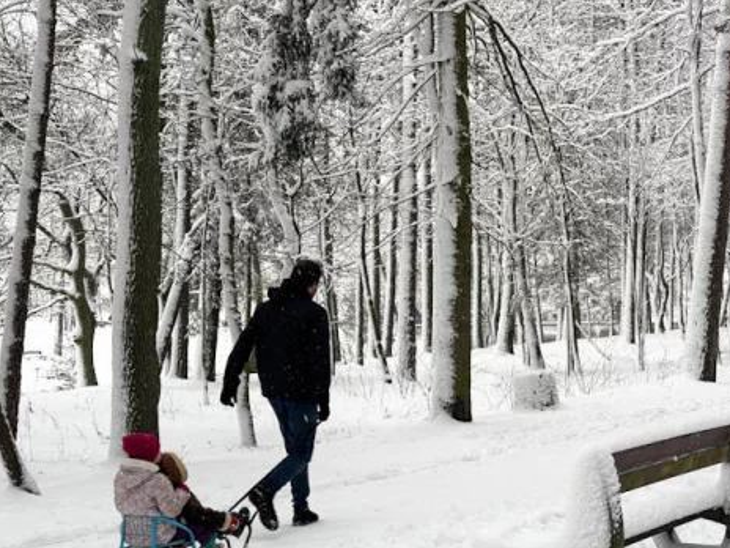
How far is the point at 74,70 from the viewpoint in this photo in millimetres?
22307

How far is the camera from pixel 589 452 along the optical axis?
506 centimetres

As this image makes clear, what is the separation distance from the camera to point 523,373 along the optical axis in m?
14.4

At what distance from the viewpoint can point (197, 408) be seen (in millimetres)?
18832

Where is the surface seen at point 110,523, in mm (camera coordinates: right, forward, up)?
(-1879, 8294, -1853)

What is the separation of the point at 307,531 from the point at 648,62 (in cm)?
2250

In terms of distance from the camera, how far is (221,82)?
18.8m

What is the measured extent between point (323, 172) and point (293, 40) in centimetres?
269

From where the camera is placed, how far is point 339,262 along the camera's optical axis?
2656 cm

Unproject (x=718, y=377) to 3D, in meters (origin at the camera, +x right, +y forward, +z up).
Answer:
(5.90, 17.04, -1.72)

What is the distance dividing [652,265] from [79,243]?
2695cm

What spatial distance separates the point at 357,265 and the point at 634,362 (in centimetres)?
761

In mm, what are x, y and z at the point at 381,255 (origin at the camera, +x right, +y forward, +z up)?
(509, 28993, 526)

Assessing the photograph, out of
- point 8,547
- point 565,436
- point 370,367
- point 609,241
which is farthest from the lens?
point 609,241

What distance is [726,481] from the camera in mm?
6015

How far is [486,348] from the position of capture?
1456 inches

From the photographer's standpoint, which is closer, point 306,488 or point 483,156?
point 306,488

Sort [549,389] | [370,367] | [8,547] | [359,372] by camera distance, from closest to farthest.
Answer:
[8,547], [549,389], [359,372], [370,367]

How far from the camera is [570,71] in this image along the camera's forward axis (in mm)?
22803

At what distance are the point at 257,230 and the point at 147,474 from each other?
13.0 m

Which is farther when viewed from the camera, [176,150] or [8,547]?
[176,150]

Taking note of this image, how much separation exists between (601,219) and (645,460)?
1197 inches

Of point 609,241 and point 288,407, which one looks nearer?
point 288,407
